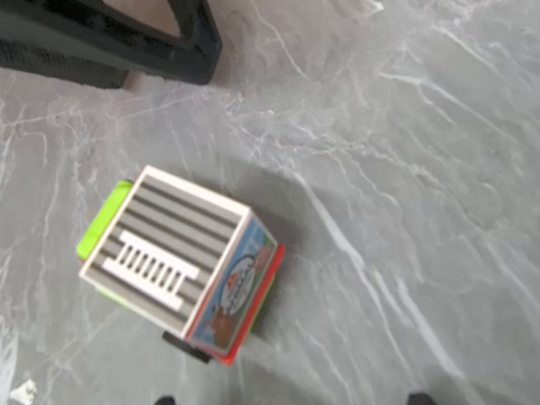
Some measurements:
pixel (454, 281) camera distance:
0.112 m
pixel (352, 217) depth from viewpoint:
0.126 m
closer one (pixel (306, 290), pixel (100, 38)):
pixel (100, 38)
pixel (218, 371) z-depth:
0.119 m
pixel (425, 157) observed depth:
0.127 m
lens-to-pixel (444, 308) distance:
0.110 m
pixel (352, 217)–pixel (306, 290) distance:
0.022 m
